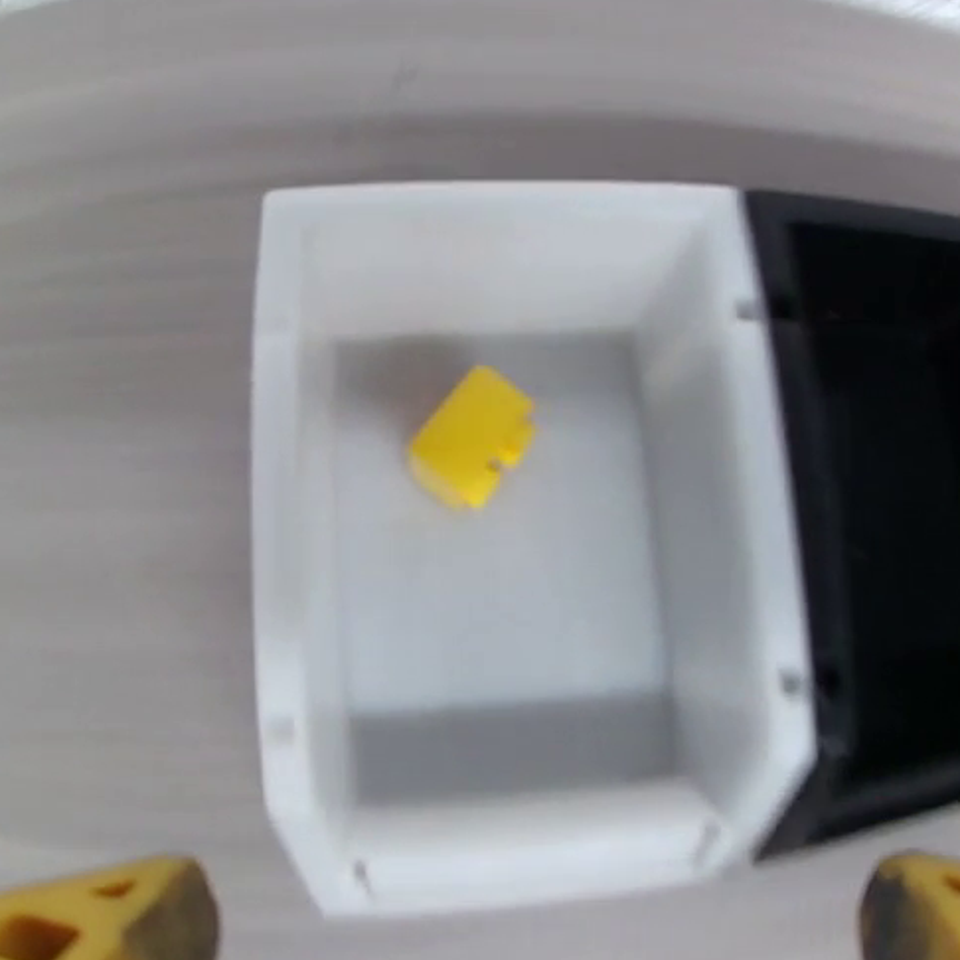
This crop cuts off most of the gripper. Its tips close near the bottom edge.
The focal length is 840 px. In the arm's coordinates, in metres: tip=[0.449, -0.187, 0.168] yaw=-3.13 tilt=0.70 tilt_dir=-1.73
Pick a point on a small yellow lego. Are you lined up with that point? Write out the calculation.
Small yellow lego: at (475, 437)
Going straight down, the gripper lands at: (447, 781)
Gap right in the image ≈ 0.003 m
Gap up in the image ≈ 0.096 m
Image right, in the arm's axes = (cos(yaw), sin(yaw)) = (cos(-3.13), sin(-3.13)) = (-1.000, -0.012)
Image up, in the arm's axes = (-sin(yaw), cos(yaw)) = (0.012, -1.000)
Move = gap right × image right + gap up × image up = 0.003 × (-1.000, -0.012) + 0.096 × (0.012, -1.000) = (-0.002, -0.096) m
Target = tip + move = (0.449, -0.187) + (-0.002, -0.096) = (0.447, -0.283) m
Distance to move = √((-0.002)² + (-0.096)²) = 0.096 m
Lined up (within 0.02 m)? 0.096 ≥ 0.02, so no
